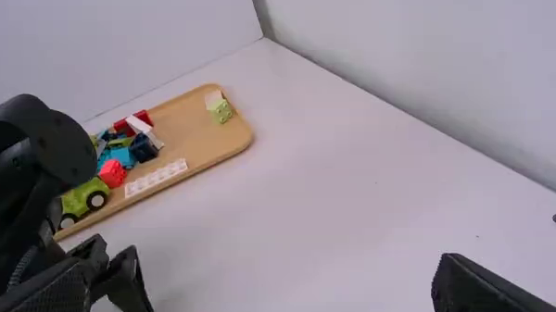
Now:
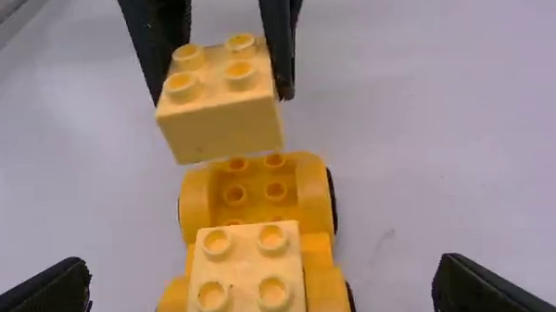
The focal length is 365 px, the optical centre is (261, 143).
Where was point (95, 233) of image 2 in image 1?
out of view
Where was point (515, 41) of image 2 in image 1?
[268, 260]
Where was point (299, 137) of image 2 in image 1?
out of view
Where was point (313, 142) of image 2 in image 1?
out of view
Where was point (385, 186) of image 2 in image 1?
out of view
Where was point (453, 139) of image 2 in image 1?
out of view
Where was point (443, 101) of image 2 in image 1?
out of view
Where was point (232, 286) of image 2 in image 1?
out of view
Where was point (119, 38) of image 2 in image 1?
out of view
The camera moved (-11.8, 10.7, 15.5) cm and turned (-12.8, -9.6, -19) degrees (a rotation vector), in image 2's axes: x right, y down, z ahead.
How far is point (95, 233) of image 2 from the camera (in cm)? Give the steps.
In image 1: out of view, so can't triangulate
Depth by eye ≈ 17.0 cm
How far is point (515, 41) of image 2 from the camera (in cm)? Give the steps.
In image 1: (268, 260)
Lens distortion: small
Corrected for the turn = (268, 260) rotated by (12.8, 9.6, 19) degrees = (303, 183)
Shift in x = 303 − 515 = -212 px
Pixels from centre = 303 − 261 = 42 px
Depth = (focal length × move right − pixels from centre × move ahead) / shift = (365 × (-11.8) − 42 × 15.5) / (-212) = (-4307 − 651) / (-212) = -4958 / (-212) = 23.4 cm
